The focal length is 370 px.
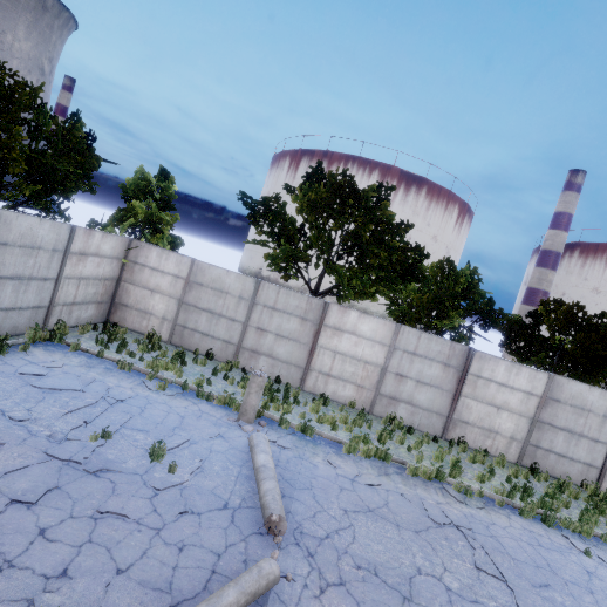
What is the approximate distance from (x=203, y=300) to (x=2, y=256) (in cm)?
670

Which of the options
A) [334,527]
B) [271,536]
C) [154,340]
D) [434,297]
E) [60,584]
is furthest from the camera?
[434,297]

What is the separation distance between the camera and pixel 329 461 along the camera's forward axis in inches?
394

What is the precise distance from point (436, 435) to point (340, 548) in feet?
29.6

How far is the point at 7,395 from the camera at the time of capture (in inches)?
329

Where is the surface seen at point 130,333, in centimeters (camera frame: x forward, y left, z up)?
(1565, 714, -121)

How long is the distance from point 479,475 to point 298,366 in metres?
7.17

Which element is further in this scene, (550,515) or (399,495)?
(550,515)

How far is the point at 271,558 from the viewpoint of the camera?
5768 millimetres

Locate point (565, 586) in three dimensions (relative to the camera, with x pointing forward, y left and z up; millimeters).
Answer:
(7947, -5391, -5803)

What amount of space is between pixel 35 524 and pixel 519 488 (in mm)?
12656

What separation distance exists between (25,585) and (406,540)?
6380 mm

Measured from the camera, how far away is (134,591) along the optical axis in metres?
4.92

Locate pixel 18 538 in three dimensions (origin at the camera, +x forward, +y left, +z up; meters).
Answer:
(5.20, 3.80, -3.12)

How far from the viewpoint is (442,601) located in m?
6.47

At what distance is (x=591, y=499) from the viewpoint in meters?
13.1

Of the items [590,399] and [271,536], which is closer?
[271,536]

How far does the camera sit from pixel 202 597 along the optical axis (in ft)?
17.1

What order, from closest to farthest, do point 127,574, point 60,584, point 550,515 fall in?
point 60,584
point 127,574
point 550,515

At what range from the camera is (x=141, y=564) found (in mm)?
5394

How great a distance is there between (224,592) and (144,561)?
129 cm

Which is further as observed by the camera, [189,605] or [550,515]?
[550,515]

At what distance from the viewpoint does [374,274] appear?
51.0 feet
